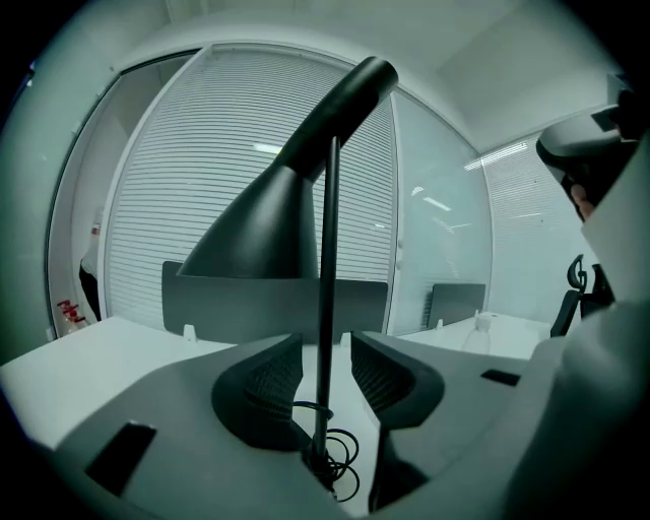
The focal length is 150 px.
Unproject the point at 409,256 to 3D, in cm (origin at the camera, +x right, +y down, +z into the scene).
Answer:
(38.0, -1.2, 65.0)

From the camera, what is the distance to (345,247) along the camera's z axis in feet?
1.830

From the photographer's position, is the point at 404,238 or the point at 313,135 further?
the point at 404,238

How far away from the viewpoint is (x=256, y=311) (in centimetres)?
43.1

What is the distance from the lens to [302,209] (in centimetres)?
11.0

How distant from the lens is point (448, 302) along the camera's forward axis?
696 millimetres

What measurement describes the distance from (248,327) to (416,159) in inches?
43.01

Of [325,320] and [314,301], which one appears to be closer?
[325,320]

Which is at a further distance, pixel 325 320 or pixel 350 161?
pixel 350 161

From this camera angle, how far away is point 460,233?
80.2 centimetres

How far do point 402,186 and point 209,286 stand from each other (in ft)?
2.785

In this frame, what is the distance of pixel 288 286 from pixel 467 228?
120.6 centimetres

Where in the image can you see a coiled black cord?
(339,456)

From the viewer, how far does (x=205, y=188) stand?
1.333 ft

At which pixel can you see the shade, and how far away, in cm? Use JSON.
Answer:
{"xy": [264, 218], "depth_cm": 9.7}

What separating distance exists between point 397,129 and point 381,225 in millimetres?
575

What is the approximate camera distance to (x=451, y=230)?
76.5 centimetres

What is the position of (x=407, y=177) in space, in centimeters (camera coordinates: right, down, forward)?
(40.2, -40.7, 65.5)

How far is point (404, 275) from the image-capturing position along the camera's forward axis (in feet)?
2.102
